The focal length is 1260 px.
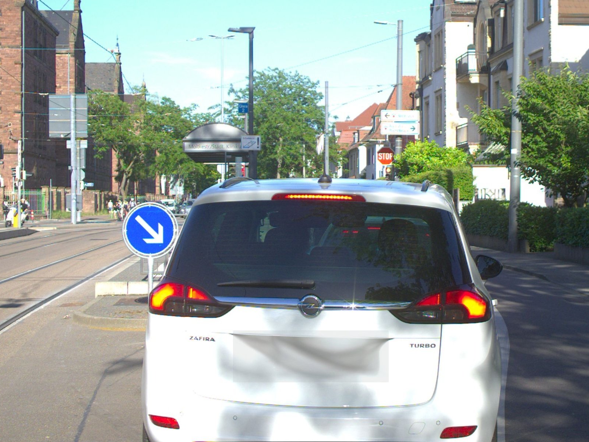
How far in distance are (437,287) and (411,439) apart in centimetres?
70

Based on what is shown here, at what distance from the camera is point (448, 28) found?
69681 mm

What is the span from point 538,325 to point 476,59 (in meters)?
50.5

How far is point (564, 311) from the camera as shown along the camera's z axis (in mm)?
17936

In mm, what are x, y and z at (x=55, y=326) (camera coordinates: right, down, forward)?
(-2811, 1232, 14831)

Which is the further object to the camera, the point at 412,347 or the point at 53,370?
the point at 53,370

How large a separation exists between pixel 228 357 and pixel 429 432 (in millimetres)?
989

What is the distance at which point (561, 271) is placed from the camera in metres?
26.3

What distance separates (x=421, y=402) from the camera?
5791 millimetres

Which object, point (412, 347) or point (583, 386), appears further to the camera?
point (583, 386)

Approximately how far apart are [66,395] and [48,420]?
3.78 feet

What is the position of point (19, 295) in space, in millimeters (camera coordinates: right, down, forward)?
(-4282, 1146, 19711)

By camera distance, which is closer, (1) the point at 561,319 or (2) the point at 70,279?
(1) the point at 561,319

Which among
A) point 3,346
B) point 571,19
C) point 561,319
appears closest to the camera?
point 3,346

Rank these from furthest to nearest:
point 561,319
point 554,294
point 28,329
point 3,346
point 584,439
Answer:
point 554,294 → point 561,319 → point 28,329 → point 3,346 → point 584,439

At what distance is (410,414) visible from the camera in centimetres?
584

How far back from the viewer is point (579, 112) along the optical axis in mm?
30662

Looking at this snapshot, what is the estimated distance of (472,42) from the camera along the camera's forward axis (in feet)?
219

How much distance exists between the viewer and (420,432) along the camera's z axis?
5736 mm

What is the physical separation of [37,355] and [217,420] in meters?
6.77

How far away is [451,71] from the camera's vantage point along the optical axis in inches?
2695

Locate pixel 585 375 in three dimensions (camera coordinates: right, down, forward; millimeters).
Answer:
(2646, 1396, 11455)

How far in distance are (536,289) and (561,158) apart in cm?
1298
